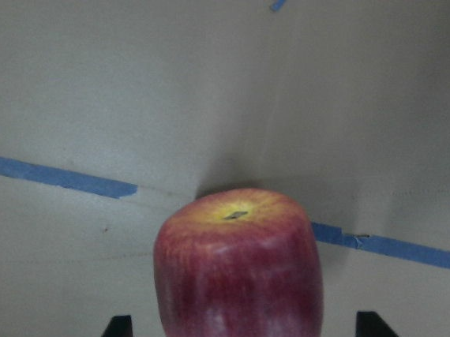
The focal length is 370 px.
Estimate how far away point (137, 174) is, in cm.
19.1
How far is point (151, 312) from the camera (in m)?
0.216
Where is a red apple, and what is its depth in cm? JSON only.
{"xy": [238, 274], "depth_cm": 12.8}
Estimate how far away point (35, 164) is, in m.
0.193
